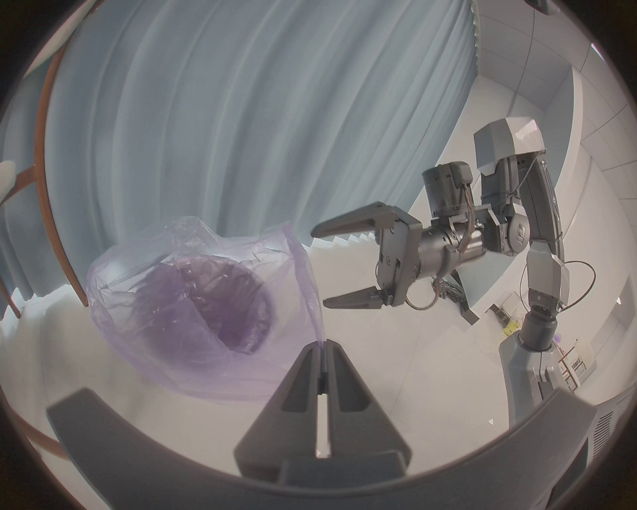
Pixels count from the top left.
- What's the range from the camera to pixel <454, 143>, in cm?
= 148.1
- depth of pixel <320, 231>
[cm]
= 14.0
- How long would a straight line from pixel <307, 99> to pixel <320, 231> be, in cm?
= 54.5
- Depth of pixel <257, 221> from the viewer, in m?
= 0.549
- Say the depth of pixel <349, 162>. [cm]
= 69.1
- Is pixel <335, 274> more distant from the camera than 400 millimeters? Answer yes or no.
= yes
